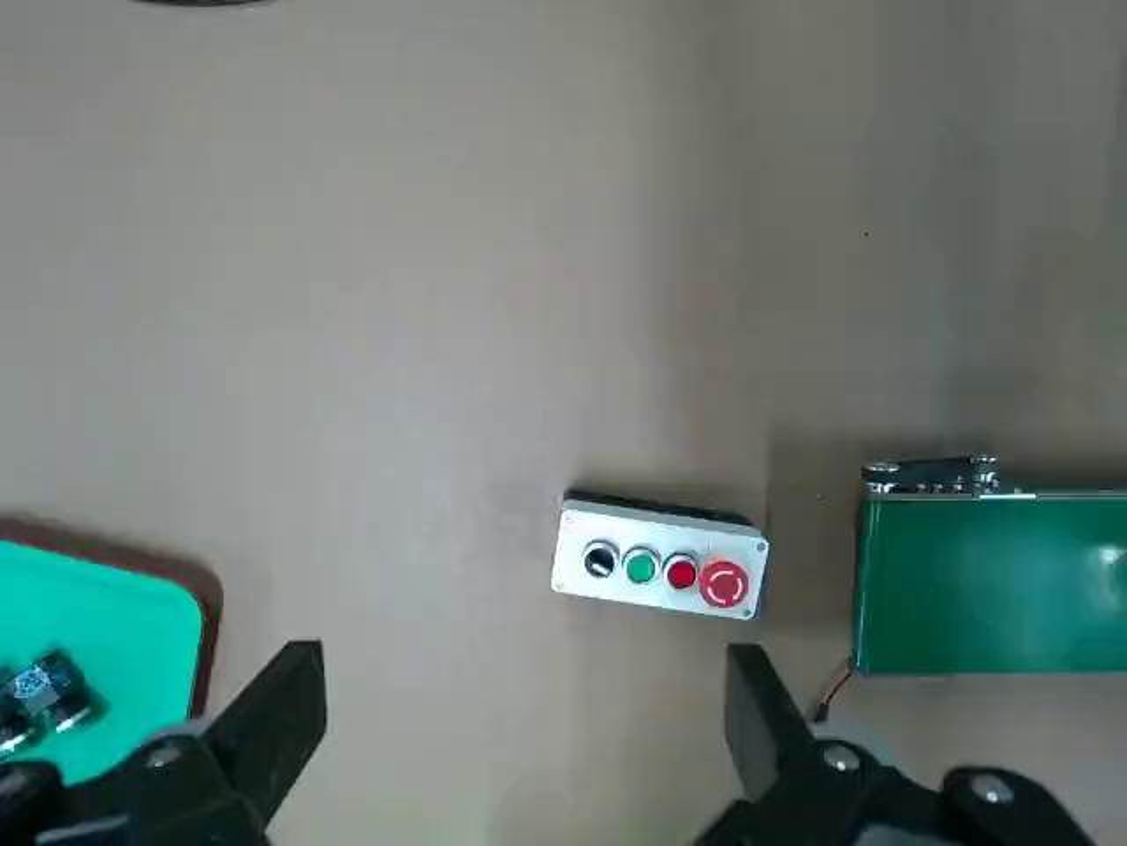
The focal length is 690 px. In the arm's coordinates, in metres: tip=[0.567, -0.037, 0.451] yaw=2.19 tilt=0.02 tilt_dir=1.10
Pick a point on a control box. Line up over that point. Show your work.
Control box: pixel (624, 550)
Spot straight below the gripper: (561, 417)
Offset right in the picture ≈ 0.051 m
Offset up in the picture ≈ -0.101 m
Picture right, in the arm's axes = (cos(yaw), sin(yaw)) = (cos(2.19), sin(2.19)) = (-0.580, 0.814)
Picture up, in the arm's axes = (-sin(yaw), cos(yaw)) = (-0.814, -0.580)
Move = offset right × picture right + offset up × picture up = 0.051 × (-0.580, 0.814) + (-0.101) × (-0.814, -0.580) = (0.053, 0.100) m
Target = tip + move = (0.567, -0.037) + (0.053, 0.100) = (0.620, 0.063) m
Distance to move = √(0.053² + 0.100²) = 0.113 m
Lined up already (within 0.02 m)? 0.113 ≥ 0.02, so no
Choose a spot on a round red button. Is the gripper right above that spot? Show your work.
Round red button: pixel (722, 580)
Spot straight below the gripper: (561, 417)
Offset right in the picture ≈ 0.127 m
Offset up in the picture ≈ -0.120 m
Picture right, in the arm's axes = (cos(yaw), sin(yaw)) = (cos(2.19), sin(2.19)) = (-0.580, 0.814)
Picture up, in the arm's axes = (-sin(yaw), cos(yaw)) = (-0.814, -0.580)
Move = offset right × picture right + offset up × picture up = 0.127 × (-0.580, 0.814) + (-0.120) × (-0.814, -0.580) = (0.024, 0.173) m
Target = tip + move = (0.567, -0.037) + (0.024, 0.173) = (0.591, 0.136) m
Distance to move = √(0.024² + 0.173²) = 0.175 m
Lined up (within 0.02 m)? 0.175 ≥ 0.02, so no
